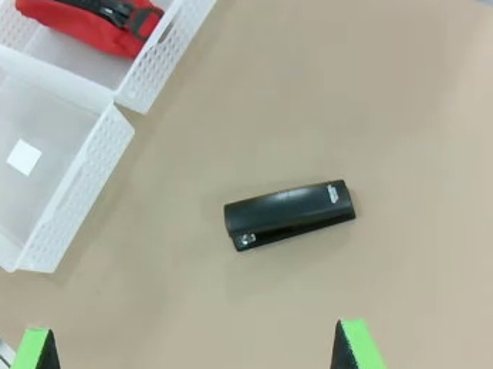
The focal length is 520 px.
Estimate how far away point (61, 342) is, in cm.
54.3
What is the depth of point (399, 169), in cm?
46.2
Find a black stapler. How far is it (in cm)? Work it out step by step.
Location: (264, 219)
Endpoints: (228, 229), (348, 195)
Apparent span = sqrt((348 - 228)^2 + (229 - 195)^2) = 125 px
Actual span: about 11.2 cm
Depth = focal length * actual span / apparent span = 520 * 11.2 / 125 = 46.6 cm
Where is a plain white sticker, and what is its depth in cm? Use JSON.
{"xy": [24, 155], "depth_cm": 65.0}
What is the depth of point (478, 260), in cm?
40.7
